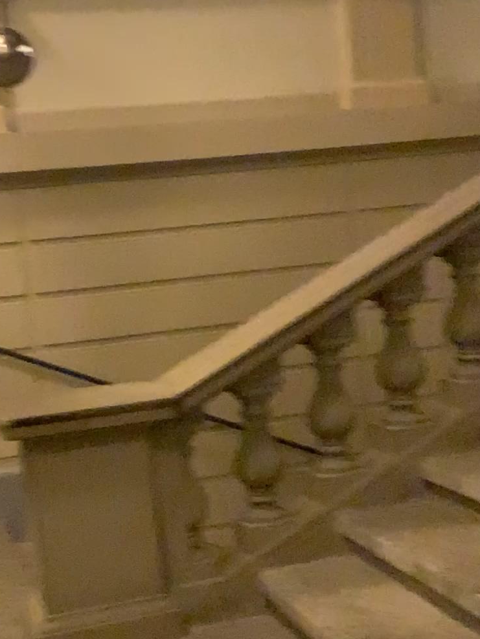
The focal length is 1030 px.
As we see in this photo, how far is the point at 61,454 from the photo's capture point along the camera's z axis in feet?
10.9

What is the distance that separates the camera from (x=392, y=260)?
3.75m

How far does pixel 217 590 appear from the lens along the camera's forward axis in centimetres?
357

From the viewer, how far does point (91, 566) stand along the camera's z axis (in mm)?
3382

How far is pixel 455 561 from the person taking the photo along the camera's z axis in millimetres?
3094

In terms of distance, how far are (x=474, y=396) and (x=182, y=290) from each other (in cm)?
117

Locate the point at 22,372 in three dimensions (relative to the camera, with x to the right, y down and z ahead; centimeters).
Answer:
(-77, 19, 363)

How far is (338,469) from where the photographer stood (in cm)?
374

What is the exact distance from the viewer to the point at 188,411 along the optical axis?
350 cm

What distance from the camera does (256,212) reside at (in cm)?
373

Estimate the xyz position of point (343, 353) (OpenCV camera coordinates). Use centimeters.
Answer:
(37, 12, 374)

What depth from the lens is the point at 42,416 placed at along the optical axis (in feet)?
10.9

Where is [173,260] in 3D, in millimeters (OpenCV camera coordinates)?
(-240, -210, 3705)
